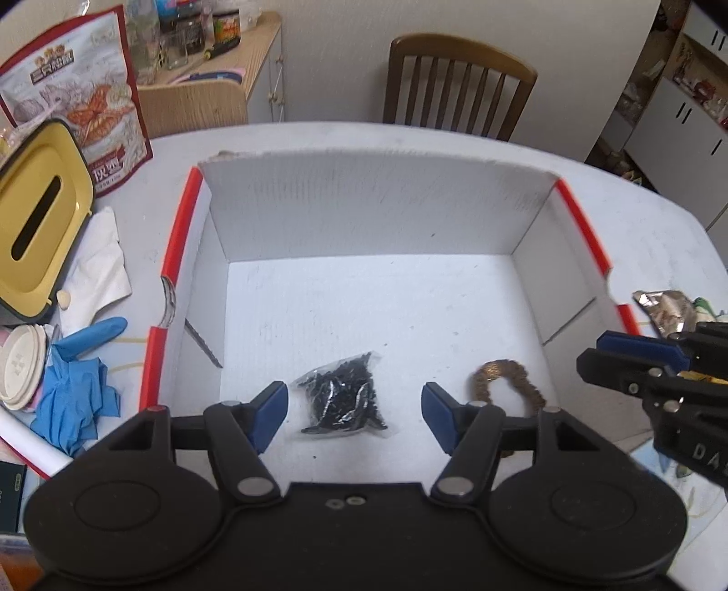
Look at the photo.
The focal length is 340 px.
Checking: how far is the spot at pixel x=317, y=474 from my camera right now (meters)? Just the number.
0.208
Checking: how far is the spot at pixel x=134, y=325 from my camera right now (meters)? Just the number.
0.247
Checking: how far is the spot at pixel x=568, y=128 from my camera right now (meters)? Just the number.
1.024
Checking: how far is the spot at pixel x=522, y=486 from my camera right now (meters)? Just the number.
0.055
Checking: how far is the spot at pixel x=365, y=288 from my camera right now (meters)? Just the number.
0.283
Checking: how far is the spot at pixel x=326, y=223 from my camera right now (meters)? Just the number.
0.261
